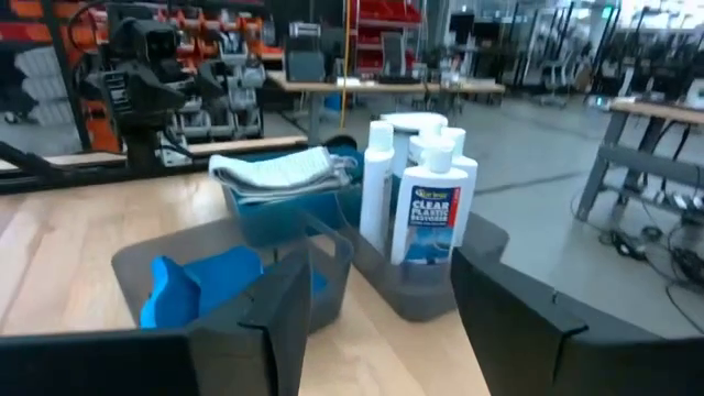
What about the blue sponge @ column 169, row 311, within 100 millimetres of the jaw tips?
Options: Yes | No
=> No
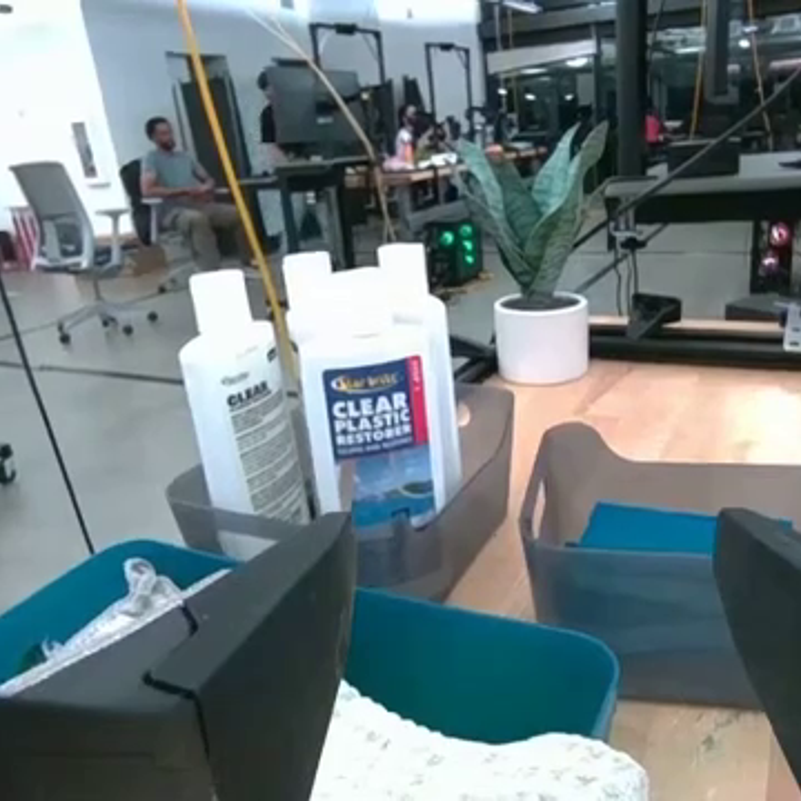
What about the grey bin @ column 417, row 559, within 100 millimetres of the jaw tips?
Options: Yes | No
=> No
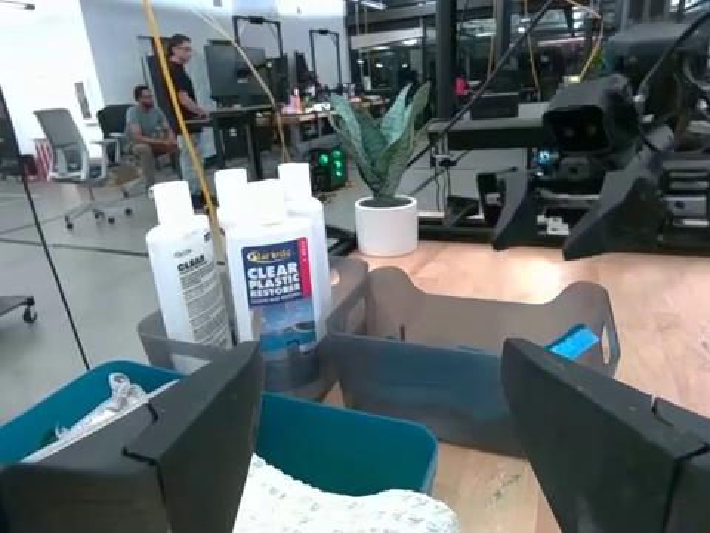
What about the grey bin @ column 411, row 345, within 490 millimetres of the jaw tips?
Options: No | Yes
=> Yes
